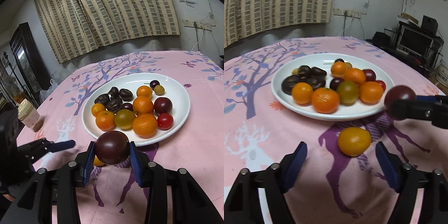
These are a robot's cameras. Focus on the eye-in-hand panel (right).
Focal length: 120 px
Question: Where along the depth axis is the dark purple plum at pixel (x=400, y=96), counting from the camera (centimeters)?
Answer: 10.6 cm

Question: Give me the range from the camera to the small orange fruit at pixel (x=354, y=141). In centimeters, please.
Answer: 12.4 cm

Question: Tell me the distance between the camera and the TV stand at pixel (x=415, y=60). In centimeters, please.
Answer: 81.2 cm

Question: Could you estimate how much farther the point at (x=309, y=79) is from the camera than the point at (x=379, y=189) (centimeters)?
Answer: 9.9 cm

